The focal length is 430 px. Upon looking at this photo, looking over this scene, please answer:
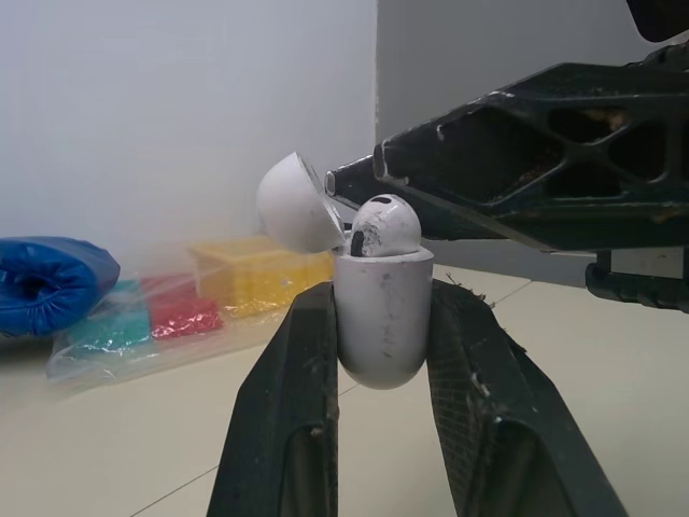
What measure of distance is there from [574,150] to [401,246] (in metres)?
0.032

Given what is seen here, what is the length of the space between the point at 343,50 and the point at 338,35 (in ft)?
0.091

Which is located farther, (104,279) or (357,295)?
(104,279)

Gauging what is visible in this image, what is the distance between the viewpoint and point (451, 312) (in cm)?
7.5

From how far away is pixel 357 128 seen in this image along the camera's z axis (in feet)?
2.814

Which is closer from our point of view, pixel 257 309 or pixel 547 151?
pixel 547 151

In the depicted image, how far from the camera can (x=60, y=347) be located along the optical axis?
0.361m

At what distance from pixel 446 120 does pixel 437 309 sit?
0.034 metres

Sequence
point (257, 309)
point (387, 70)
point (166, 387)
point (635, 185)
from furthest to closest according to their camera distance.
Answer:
point (387, 70) → point (257, 309) → point (166, 387) → point (635, 185)

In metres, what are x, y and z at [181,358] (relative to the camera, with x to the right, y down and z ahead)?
(-0.154, 0.093, 0.394)

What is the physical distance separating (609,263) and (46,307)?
411 mm

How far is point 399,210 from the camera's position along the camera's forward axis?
0.262ft

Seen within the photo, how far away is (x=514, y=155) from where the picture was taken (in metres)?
0.065

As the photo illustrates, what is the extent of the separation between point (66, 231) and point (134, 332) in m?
0.226

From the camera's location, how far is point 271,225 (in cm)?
8.0

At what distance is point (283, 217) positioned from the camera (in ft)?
0.257

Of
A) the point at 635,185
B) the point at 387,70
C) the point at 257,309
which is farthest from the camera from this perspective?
the point at 387,70

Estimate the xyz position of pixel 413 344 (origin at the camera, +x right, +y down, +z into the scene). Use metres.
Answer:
(0.013, 0.016, 0.080)

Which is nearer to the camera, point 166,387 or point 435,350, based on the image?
point 435,350

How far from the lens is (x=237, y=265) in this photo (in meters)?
0.467

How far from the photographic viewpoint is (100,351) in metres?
0.356

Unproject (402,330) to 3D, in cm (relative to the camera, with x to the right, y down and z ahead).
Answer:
(1.0, 1.3, 7.8)

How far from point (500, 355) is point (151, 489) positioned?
0.240 metres
